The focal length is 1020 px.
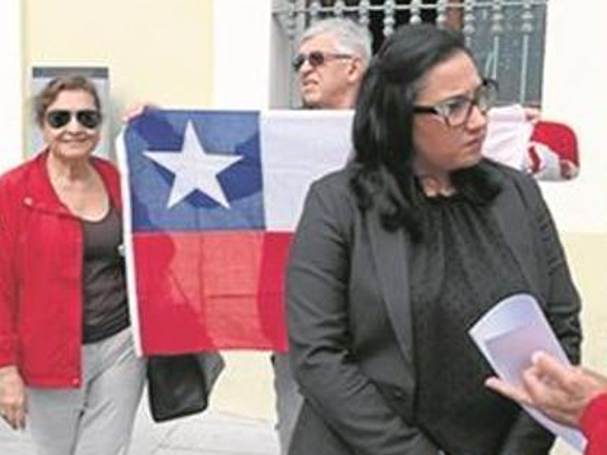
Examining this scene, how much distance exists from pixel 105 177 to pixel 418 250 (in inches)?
63.7

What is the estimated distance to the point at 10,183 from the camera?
312cm

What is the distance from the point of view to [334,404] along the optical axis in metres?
1.93

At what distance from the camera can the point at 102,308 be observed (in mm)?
3208

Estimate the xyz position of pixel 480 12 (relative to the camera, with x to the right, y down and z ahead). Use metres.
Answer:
(0.81, -0.98, 4.75)

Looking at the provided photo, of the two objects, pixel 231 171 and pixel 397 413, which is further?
pixel 231 171

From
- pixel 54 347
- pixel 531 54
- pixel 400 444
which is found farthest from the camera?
pixel 531 54

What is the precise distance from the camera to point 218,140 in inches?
136

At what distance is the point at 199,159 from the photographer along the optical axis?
3.46m

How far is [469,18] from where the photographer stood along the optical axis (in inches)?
186

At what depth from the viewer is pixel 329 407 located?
1946mm

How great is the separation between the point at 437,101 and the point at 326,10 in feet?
10.1

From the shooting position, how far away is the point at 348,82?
128 inches

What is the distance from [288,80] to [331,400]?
10.9 ft

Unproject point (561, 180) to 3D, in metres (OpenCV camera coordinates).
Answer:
(0.95, -0.17, 3.83)

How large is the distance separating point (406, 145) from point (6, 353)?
1617 millimetres

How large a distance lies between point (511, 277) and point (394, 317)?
253mm

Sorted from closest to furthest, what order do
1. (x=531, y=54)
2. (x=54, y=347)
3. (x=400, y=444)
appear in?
1. (x=400, y=444)
2. (x=54, y=347)
3. (x=531, y=54)

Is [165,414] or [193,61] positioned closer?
[165,414]

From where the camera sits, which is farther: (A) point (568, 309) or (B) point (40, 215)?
(B) point (40, 215)

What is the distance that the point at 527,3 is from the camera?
462 centimetres

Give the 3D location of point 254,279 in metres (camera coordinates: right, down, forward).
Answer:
(-0.17, 0.18, 3.60)

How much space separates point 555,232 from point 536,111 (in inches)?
76.7
